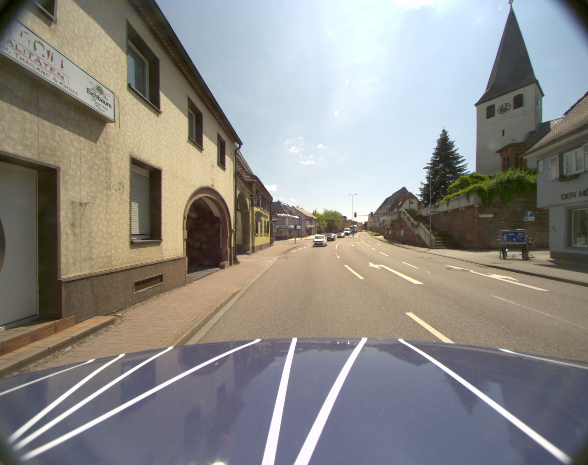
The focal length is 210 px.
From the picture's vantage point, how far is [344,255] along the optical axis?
15397mm

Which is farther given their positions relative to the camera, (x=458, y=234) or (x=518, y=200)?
(x=458, y=234)

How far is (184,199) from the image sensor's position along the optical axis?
236 inches

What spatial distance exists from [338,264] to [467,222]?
669 inches

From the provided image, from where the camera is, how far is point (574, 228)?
9.86 m

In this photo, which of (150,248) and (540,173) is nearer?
(150,248)

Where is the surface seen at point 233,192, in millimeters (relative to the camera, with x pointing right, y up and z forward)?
(-3080, 2082, 10271)

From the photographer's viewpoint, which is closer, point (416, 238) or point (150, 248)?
point (150, 248)

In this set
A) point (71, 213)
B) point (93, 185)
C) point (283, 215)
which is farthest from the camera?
point (283, 215)

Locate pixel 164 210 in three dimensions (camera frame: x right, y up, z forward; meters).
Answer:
(-3.23, 0.59, 5.09)

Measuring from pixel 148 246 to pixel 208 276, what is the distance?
3646 millimetres

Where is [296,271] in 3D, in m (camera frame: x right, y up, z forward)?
(0.04, -1.65, 9.22)

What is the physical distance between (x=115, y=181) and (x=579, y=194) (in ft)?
55.7

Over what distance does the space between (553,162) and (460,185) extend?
17769 millimetres

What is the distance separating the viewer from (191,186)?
250 inches

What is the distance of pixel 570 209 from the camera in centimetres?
972

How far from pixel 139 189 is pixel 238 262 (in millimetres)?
6820

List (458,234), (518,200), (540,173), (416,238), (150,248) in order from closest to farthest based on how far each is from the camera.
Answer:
1. (150,248)
2. (540,173)
3. (518,200)
4. (458,234)
5. (416,238)

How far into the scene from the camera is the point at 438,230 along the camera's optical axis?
1024 inches

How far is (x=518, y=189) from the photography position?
55.7 feet

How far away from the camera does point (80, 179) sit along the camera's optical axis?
10.3 feet

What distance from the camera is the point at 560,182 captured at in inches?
387

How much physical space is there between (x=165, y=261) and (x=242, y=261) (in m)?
7.39
